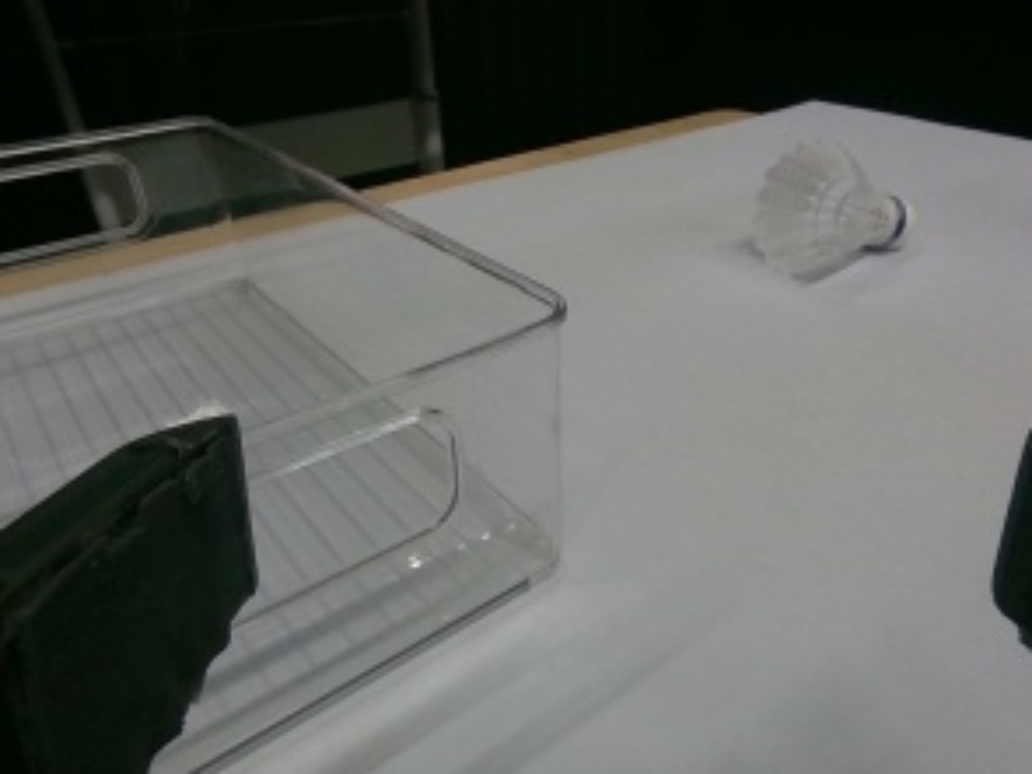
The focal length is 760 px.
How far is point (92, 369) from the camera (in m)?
0.300
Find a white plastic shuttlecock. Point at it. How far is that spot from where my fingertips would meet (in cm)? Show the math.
Where the fingertips would meet: pixel (617, 471), depth ≈ 11.4 cm
White plastic shuttlecock: pixel (827, 218), depth ≈ 36.4 cm
Ahead = object depth - fingertip depth = 36.4 - 11.4 = 25.0 cm
Right of the fingertips ≈ 12.2 cm
Down from the fingertips ≈ -10.5 cm
Distance = √(ahead² + right² + down²) = √(25.0² + 12.2² + (-10.5)²) = 29.7 cm
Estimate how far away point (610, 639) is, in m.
0.190
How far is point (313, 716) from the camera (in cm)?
17.2
